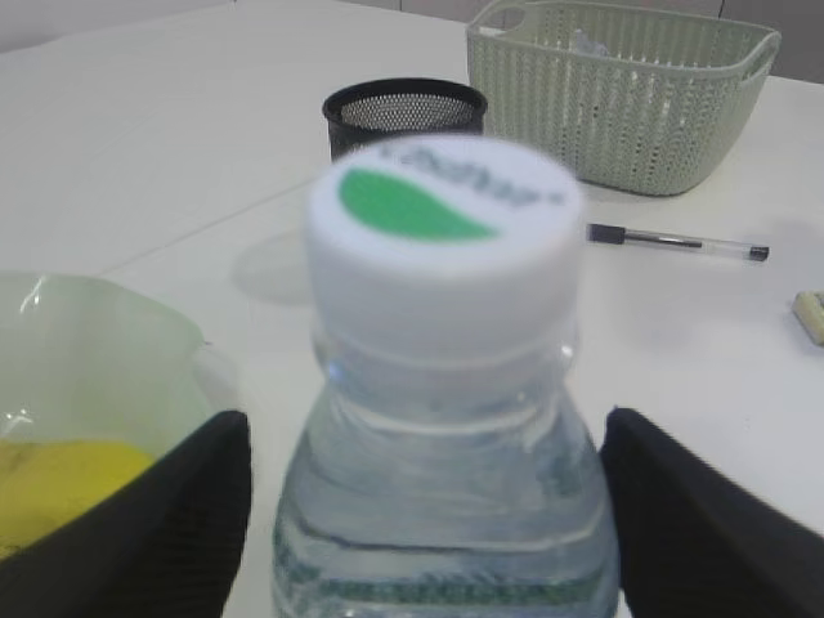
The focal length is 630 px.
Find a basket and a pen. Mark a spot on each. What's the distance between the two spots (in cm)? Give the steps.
Basket: at (645, 116), depth: about 41.8 cm
Pen: at (610, 234), depth: about 40.2 cm
Gap in the image plane: about 8.3 cm
Depth gap = 41.8 - 40.2 = 1.6 cm
Distance = sqrt(gap in the image plane^2 + depth gap^2) = sqrt(8.3^2 + 1.6^2) = 8.5 cm
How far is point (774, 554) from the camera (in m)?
0.072
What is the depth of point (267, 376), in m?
0.309
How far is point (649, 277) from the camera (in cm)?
37.3
